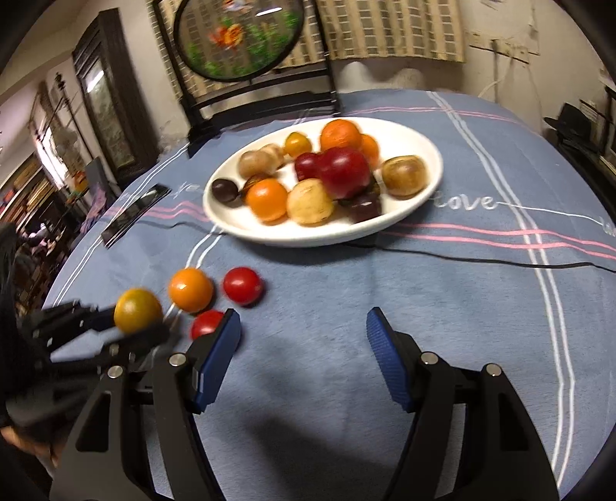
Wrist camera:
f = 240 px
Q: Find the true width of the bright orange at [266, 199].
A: 3.5 centimeters
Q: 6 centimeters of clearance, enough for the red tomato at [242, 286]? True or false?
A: true
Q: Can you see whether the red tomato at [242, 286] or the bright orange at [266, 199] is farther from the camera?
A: the bright orange
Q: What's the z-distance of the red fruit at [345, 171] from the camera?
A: 15.6 centimeters
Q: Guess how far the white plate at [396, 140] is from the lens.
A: 25.5 centimeters
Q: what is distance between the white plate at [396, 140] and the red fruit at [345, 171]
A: 15.5 centimeters
